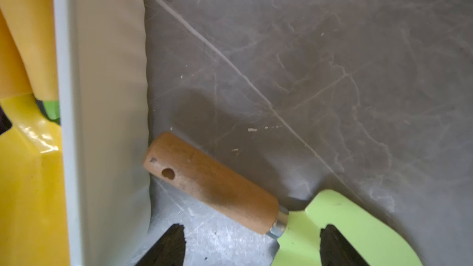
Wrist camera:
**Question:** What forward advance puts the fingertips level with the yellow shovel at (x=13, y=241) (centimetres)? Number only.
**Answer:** 0.9

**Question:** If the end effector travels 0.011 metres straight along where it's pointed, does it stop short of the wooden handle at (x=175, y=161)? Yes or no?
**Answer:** Yes.

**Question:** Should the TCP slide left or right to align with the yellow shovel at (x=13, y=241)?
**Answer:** left

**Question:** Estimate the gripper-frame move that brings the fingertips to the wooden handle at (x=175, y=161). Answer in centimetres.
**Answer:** left 3.8, up 2.1, forward 2.4

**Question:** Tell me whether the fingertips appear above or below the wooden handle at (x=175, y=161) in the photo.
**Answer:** Below.

